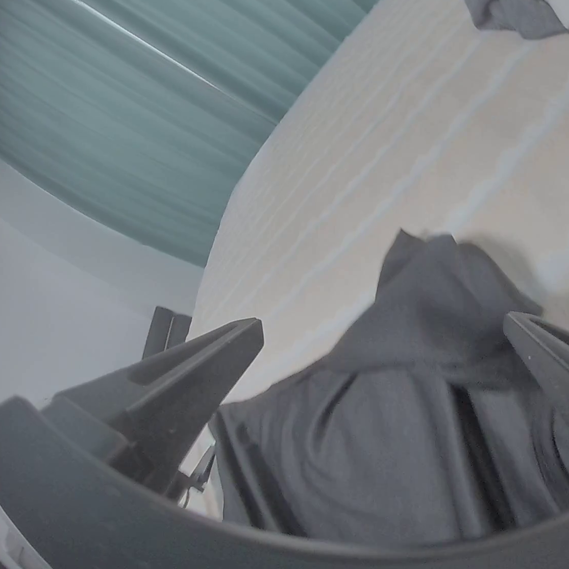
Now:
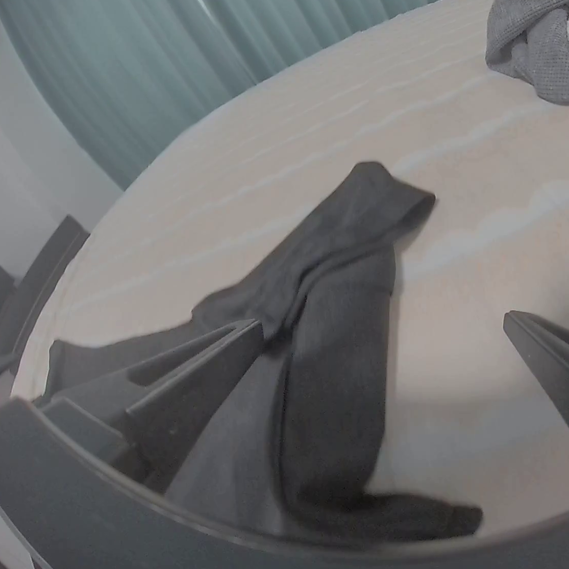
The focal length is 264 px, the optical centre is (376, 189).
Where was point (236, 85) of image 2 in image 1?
[259, 131]
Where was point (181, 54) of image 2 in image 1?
[199, 126]
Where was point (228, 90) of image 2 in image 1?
[253, 138]
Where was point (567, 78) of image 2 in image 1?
[537, 18]
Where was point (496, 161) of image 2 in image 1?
[513, 97]
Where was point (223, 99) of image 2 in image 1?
[254, 148]
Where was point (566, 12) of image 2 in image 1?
out of view
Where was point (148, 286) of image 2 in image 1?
[294, 299]
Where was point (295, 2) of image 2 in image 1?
[277, 37]
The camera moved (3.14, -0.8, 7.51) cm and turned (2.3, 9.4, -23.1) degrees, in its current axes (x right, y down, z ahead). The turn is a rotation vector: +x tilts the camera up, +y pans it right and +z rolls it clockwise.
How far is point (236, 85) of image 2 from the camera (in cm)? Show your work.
Same point in image 1: (259, 131)
Lens distortion: too large to triangulate
Estimated depth ≈ 130.8 cm
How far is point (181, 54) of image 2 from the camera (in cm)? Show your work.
Same point in image 1: (199, 126)
Lens distortion: too large to triangulate
Estimated depth ≈ 115.1 cm
